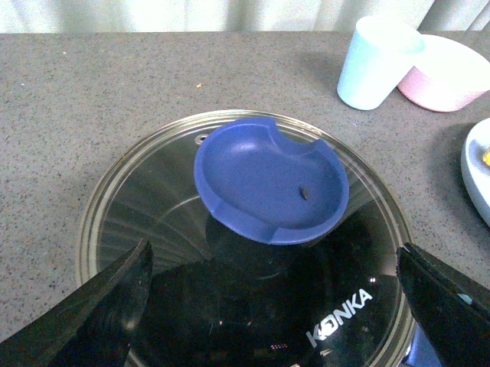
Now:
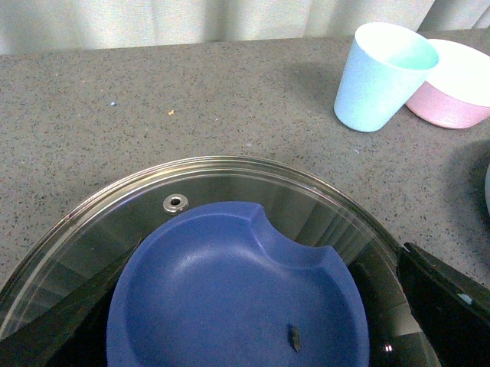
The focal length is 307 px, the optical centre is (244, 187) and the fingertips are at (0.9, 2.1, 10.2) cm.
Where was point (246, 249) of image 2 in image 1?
[268, 145]
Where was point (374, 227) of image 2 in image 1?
[363, 167]
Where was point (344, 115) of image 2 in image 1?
[345, 95]
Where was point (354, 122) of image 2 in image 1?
[353, 101]
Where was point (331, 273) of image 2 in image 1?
[323, 153]
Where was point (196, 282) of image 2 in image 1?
[240, 163]
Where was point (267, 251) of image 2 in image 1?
[281, 147]
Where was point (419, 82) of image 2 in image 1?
[408, 67]
